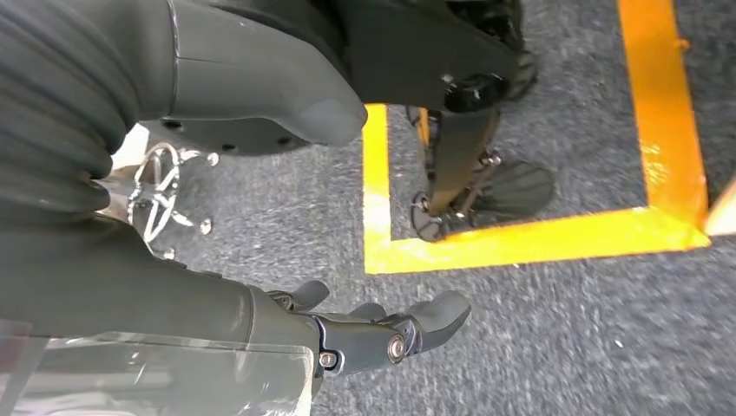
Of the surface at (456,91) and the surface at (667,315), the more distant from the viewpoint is the surface at (667,315).
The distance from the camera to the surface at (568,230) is 55.3 cm.
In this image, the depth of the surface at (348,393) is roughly 72.0 cm.
